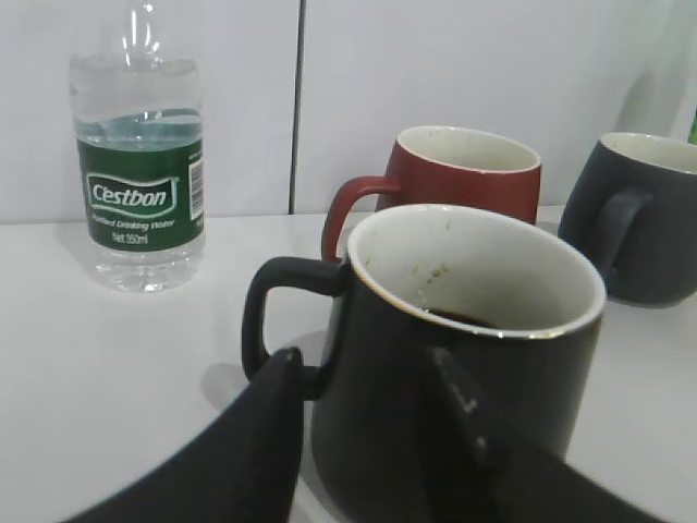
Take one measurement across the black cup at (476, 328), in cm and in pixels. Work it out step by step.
Actual size ≈ 10.3 cm
Opposite edges: (315, 407), (596, 271)
Size in the image = √((596 − 315)² + (407 − 271)²) = 312 px
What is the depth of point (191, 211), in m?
0.279
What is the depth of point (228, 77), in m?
0.335
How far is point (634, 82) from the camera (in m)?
0.428
